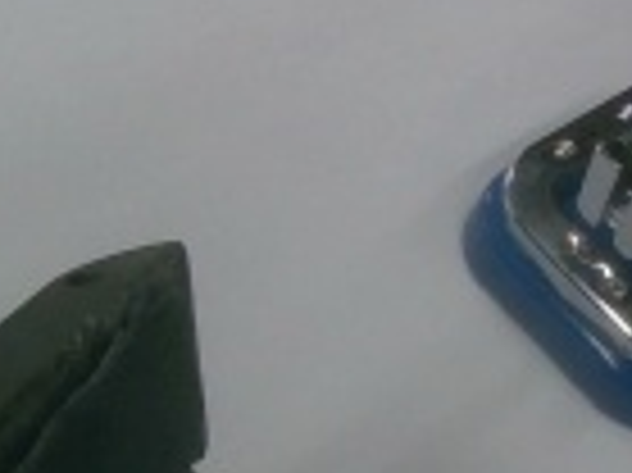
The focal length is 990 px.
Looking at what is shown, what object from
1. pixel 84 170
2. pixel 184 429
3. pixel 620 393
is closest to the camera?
pixel 184 429

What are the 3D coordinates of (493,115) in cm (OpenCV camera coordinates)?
(3.7, -2.5, 20.5)

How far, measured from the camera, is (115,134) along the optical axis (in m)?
0.20

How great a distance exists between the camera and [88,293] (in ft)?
0.29

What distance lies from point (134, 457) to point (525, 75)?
5.89 inches

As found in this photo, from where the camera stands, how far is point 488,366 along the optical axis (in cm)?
17.0

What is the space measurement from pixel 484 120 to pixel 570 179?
0.120 ft

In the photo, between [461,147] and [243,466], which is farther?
[461,147]

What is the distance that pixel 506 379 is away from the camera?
16.9 centimetres

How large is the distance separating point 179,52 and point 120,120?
21mm

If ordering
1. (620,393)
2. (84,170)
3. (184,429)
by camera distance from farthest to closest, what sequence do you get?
(84,170) > (620,393) > (184,429)

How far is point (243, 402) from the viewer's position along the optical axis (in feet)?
0.55

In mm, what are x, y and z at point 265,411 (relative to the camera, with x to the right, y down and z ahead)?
(-7, 28, 166)

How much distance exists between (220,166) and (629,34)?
3.92 inches

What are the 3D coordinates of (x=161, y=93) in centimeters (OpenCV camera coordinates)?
(-2.9, -2.9, 20.6)

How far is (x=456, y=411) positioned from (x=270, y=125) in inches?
2.77

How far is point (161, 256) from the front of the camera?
9.5cm

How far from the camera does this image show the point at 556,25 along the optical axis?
0.726ft

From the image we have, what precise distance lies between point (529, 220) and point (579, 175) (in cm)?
1.3

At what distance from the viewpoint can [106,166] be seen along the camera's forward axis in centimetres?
19.5

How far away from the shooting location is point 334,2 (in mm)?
223

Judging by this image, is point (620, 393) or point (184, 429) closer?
point (184, 429)
